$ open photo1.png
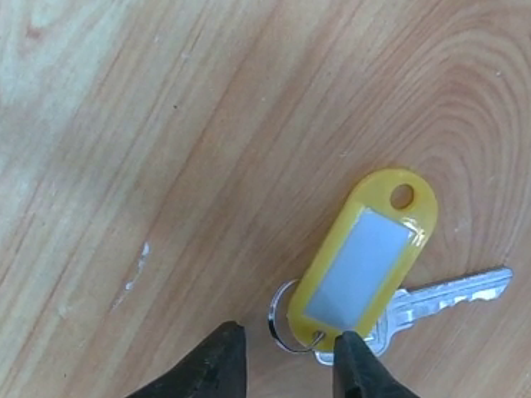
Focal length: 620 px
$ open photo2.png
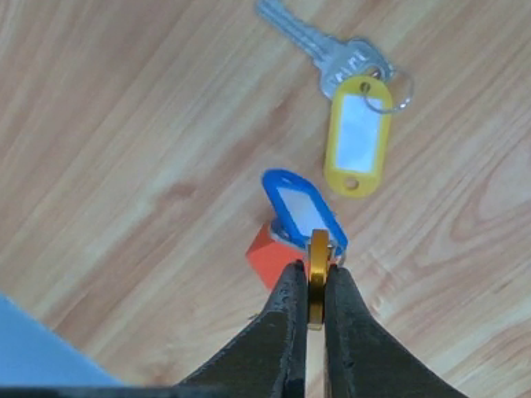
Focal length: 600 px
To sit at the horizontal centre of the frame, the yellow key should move left.
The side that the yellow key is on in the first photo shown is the right.
